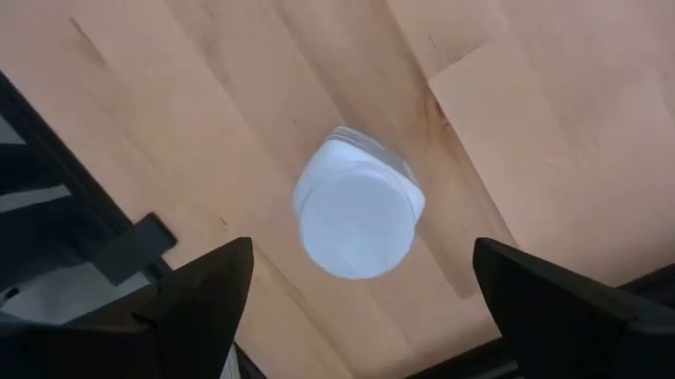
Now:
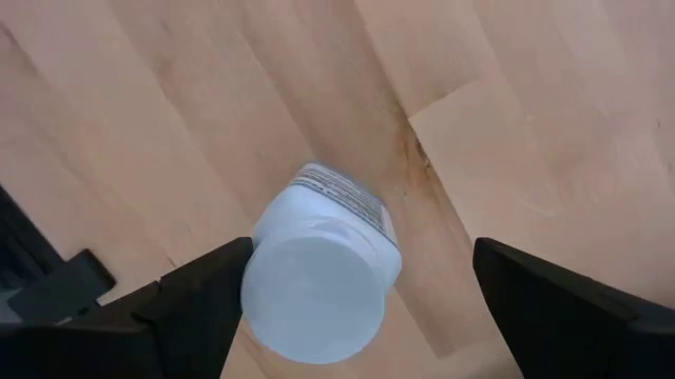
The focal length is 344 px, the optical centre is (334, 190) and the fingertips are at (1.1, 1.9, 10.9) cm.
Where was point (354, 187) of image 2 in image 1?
[380, 145]
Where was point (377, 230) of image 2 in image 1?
[403, 175]
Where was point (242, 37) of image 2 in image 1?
[277, 15]
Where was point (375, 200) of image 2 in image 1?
[400, 157]
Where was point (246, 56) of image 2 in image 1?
[280, 33]
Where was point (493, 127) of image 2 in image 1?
[506, 87]
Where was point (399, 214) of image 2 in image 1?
[421, 169]
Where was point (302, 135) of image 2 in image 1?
[332, 103]
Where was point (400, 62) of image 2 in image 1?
[418, 30]
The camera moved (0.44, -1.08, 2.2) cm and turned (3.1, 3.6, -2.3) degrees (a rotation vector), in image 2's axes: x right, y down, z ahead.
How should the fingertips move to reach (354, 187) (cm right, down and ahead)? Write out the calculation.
Same point in image 1: (380, 145)
Lens distortion: small
Corrected for the turn = (380, 145) rotated by (-3.1, -3.6, 2.3) degrees = (359, 165)
Shift in y = 165 − 187 = -22 px
Pixels from centre = 165 − 190 = -25 px
Depth = (focal length × move down − pixels from centre × move ahead) ÷ shift = (344 × (-1.08) − (-25) × 2.2) ÷ (-22) = (-371.52 − (-55)) ÷ (-22) = -316.52 ÷ (-22) = 14.4 cm
Right of the camera = (x − centre x) × depth ÷ focal length = (354 − 334) × 14.4 ÷ 344 = 0.8 cm
Down from the camera = (y − centre y) × depth ÷ focal length = (187 − 190) × 14.4 ÷ 344 = -0.1 cm
From the fingertips = (right, down, depth) − fingertips = (0.8, -0.1, 14.4) − (1.1, 1.9, 10.9) = (-0.3, -2.0, 3.5) cm
Between the fingers? no
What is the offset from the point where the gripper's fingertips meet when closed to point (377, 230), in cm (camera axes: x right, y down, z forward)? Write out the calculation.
Same point in image 1: (403, 175)
Lens distortion: small
Corrected for the turn = (403, 175) rotated by (-3.1, -3.6, 2.3) degrees = (381, 196)
Shift in y = 196 − 230 = -34 px
Pixels from centre = 196 − 190 = 6 px
Depth = (focal length × move down − pixels from centre × move ahead) ÷ shift = (344 × (-1.08) − 6 × 2.2) ÷ (-34) = (-371.52 − 13.2) ÷ (-34) = -384.72 ÷ (-34) = 11.3 cm
Right of the camera = (x − centre x) × depth ÷ focal length = (377 − 334) × 11.3 ÷ 344 = 1.4 cm
Down from the camera = (y − centre y) × depth ÷ focal length = (230 − 190) × 11.3 ÷ 344 = 1.3 cm
From the fingertips = (right, down, depth) − fingertips = (1.4, 1.3, 11.3) − (1.1, 1.9, 10.9) = (0.3, -0.6, 0.4) cm
Between the fingers? maybe
